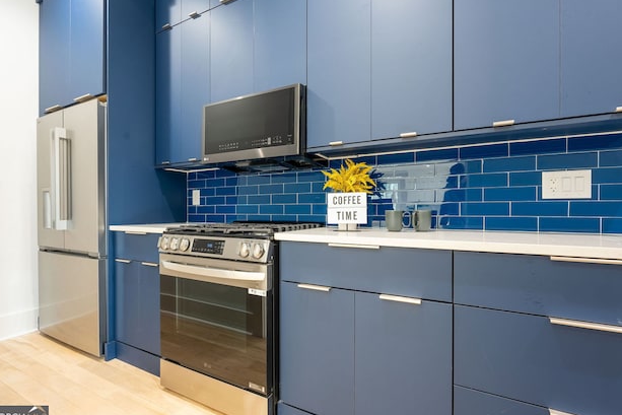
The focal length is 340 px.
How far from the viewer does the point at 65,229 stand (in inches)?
100

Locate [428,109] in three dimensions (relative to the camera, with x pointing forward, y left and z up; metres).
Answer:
(1.61, -0.56, 0.47)

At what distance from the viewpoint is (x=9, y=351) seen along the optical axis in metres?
2.49

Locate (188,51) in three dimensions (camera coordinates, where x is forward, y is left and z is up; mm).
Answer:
(2473, 904, 1148)

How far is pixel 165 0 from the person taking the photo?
2.61m

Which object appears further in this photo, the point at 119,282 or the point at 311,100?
the point at 119,282

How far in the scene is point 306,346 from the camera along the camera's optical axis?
1565 millimetres

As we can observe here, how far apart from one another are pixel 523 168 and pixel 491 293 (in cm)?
79

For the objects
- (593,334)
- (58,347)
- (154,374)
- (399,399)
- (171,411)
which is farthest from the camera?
(58,347)

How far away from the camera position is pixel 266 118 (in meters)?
2.01

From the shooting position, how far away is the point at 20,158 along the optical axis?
2.83 m

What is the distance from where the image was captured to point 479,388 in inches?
47.4

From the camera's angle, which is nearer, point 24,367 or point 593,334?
point 593,334

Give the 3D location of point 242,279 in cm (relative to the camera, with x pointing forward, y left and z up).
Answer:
(166, 34, -36)

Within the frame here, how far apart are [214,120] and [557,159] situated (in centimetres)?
195

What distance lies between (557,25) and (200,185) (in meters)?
2.51

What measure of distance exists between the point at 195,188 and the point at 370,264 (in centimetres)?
199

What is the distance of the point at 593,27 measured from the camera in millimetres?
1289

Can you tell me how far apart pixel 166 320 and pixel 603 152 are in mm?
2392

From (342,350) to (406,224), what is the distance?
32.8 inches

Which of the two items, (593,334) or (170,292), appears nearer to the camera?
(593,334)

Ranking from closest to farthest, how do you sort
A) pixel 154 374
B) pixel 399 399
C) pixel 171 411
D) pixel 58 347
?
pixel 399 399 < pixel 171 411 < pixel 154 374 < pixel 58 347

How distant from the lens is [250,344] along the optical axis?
165 centimetres
